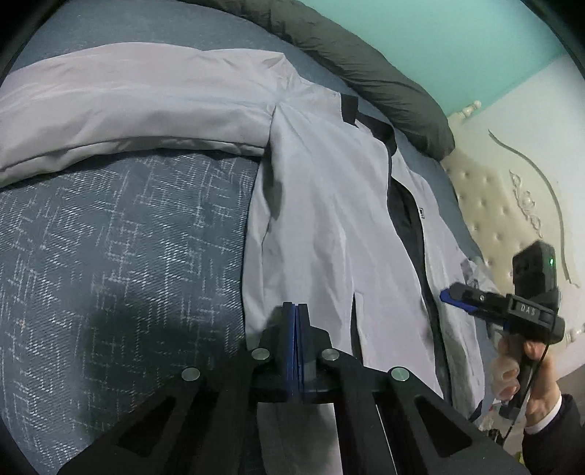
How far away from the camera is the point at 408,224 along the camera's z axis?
31.1 cm

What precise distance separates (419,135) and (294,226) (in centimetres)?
102.8

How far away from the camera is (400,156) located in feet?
1.433

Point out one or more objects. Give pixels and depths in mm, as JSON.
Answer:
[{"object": "dark bolster", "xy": [365, 62], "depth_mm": 615}]

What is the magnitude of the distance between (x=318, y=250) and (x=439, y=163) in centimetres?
125.4

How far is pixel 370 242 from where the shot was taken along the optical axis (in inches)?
7.97

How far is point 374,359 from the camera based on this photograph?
0.145 m

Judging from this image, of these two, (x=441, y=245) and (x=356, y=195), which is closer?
(x=356, y=195)

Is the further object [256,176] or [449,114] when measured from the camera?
[449,114]

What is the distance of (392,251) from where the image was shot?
220 mm

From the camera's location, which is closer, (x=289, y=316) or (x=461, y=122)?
(x=289, y=316)

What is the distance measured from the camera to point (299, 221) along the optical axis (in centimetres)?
14.2

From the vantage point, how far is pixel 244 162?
6.14 inches

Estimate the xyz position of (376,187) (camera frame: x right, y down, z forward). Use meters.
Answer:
(0.101, -0.075, 0.253)

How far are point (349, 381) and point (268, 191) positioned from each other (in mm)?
124

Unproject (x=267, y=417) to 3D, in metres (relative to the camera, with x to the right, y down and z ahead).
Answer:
(-0.013, 0.084, 0.089)

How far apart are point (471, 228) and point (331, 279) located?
1108mm

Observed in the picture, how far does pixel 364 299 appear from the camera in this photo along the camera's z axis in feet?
0.541
